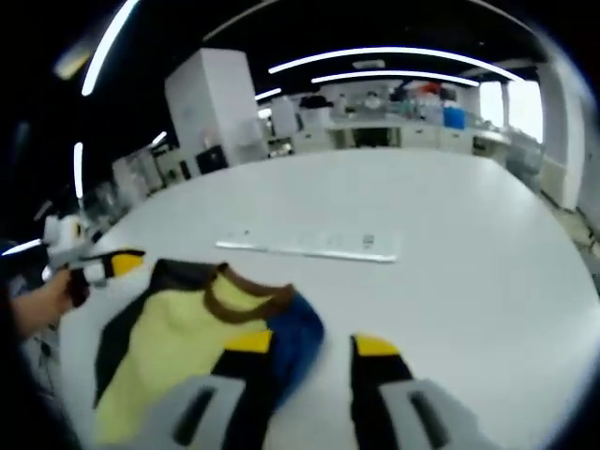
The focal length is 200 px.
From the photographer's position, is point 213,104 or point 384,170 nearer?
point 384,170

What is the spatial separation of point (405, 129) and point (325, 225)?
1941 mm

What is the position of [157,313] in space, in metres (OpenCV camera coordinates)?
(-0.213, 0.100, 0.206)

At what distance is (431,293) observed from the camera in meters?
0.169

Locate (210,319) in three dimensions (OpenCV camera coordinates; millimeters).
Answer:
(-110, 86, 191)

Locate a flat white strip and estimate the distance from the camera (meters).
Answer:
(309, 246), 0.275 meters

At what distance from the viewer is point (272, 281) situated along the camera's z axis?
0.234 meters

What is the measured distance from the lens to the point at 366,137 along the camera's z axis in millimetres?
2592

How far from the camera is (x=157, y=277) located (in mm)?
247

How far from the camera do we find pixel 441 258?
201mm

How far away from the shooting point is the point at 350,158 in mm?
607

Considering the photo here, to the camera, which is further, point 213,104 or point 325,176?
point 213,104

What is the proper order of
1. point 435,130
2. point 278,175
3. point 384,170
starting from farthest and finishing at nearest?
point 435,130
point 278,175
point 384,170

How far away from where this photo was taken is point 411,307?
0.541 feet

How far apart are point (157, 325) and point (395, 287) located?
303mm

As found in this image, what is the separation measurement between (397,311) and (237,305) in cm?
16.8

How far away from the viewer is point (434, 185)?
1.165 feet

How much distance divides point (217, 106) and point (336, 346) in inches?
113.57
